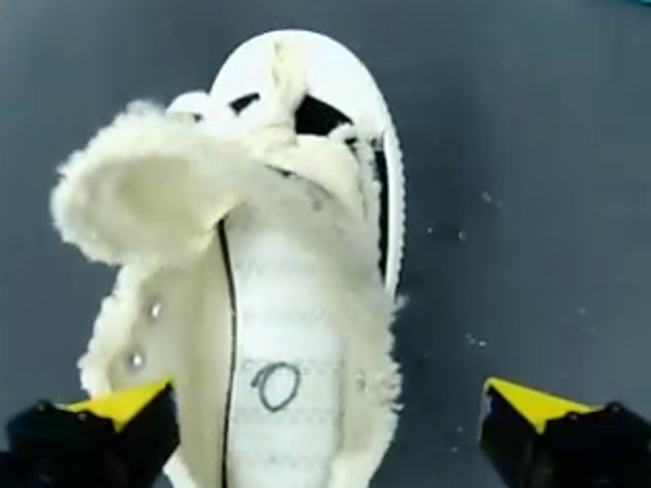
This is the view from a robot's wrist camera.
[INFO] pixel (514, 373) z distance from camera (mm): 210
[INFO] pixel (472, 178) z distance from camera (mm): 223
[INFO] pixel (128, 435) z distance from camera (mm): 71
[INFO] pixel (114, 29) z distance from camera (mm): 241
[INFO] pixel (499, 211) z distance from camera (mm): 220
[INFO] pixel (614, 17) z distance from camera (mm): 238
